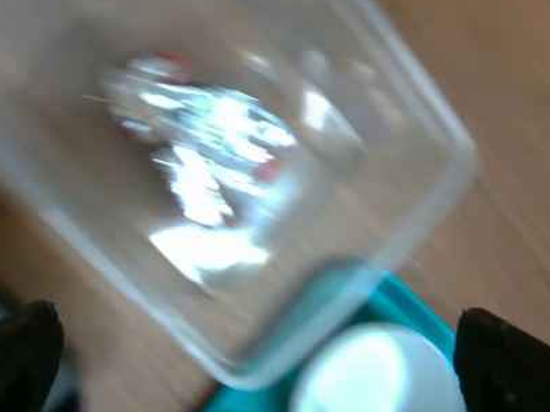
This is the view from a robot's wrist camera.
Report the depth value at the foil wrapper at [220, 140]. (Unit: cm) Leave out the unit.
=> 28.7
Teleop here, how wide is the foil wrapper at [220, 140] so I can set the jaws in cm? Leave out the unit.
=> 7.5
Tell me how long the foil wrapper at [220, 140] is, end to end. (Unit: cm) Leave out the unit.
=> 12.7
